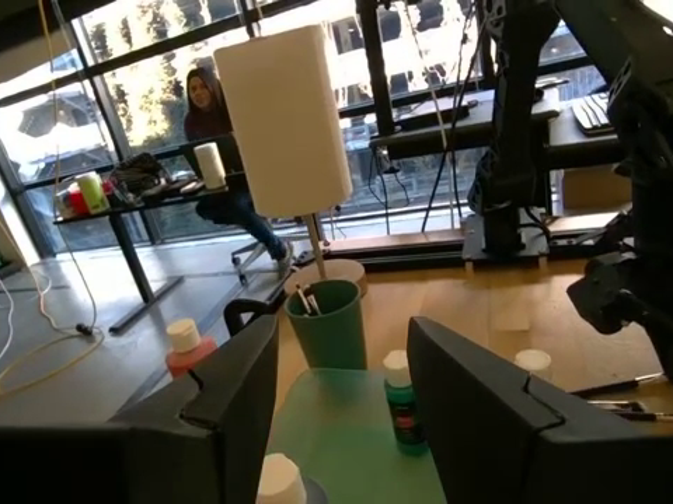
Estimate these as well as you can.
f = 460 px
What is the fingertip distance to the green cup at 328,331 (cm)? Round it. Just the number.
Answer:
37
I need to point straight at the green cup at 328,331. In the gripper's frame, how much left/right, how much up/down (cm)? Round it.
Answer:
right by 2, down by 18
